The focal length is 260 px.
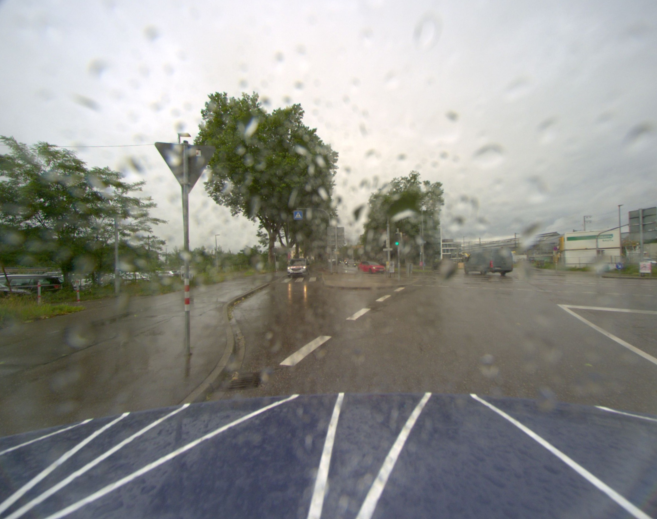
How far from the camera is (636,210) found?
68.4ft

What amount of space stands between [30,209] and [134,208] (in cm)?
345

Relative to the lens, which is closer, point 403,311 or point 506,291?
point 403,311

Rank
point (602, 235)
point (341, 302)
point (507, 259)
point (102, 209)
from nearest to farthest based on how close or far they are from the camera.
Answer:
point (341, 302), point (102, 209), point (507, 259), point (602, 235)

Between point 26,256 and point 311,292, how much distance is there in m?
11.5

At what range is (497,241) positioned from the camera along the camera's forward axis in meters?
49.3

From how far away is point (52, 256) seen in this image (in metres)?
12.7

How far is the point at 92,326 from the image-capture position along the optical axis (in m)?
6.69

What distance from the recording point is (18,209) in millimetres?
11375

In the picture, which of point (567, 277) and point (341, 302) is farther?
point (567, 277)

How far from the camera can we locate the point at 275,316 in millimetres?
7913

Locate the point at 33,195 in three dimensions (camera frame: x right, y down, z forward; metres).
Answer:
(-11.13, -2.43, 10.46)

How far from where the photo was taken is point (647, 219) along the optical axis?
20.1 meters

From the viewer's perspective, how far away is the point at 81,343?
5276 mm

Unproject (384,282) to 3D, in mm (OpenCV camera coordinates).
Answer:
(3759, 1532, 16690)

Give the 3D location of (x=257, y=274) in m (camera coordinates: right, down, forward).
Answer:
(-7.44, 1.57, 27.57)

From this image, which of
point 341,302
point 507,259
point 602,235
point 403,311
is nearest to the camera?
point 403,311

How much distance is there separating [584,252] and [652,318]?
44874 millimetres

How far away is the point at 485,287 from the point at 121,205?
18.0 m

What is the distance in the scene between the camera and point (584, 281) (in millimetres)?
37779

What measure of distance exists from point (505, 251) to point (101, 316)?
26163mm

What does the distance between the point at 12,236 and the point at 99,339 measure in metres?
8.78

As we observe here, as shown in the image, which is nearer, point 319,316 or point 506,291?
point 319,316
